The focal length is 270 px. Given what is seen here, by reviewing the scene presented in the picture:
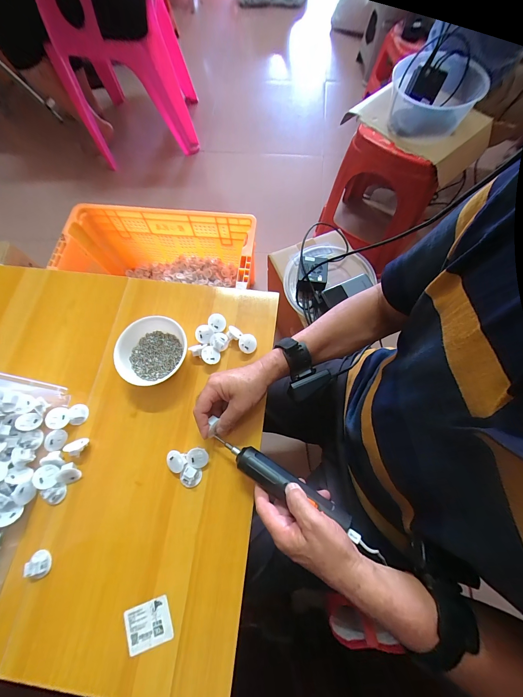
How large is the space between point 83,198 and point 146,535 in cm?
129.3

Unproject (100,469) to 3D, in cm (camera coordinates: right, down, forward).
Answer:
(-25.2, 19.0, 42.9)

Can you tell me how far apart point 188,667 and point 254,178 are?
4.610ft

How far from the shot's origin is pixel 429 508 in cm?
28.9

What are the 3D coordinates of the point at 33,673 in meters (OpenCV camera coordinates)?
(-0.288, 0.411, 0.347)

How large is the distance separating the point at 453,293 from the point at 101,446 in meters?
0.518

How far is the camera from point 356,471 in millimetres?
483

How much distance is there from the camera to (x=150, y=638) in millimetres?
359

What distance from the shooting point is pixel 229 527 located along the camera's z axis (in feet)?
1.328

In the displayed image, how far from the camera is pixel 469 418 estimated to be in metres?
0.230

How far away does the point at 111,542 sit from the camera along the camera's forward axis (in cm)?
40.0

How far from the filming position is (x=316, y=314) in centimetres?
70.1

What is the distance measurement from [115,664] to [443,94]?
4.205ft

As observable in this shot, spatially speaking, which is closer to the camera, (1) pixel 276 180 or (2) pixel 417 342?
(2) pixel 417 342

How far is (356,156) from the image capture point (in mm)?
764

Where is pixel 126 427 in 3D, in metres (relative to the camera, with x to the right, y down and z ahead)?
(-0.222, 0.129, 0.449)

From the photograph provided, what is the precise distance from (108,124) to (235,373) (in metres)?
1.408

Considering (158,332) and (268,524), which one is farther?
(158,332)

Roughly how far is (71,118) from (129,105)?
0.874 feet

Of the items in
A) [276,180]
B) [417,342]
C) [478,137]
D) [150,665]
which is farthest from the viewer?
[276,180]

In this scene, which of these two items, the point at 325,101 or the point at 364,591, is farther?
the point at 325,101

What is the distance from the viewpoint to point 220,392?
400 mm

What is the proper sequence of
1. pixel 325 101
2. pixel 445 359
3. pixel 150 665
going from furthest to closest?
pixel 325 101 → pixel 150 665 → pixel 445 359
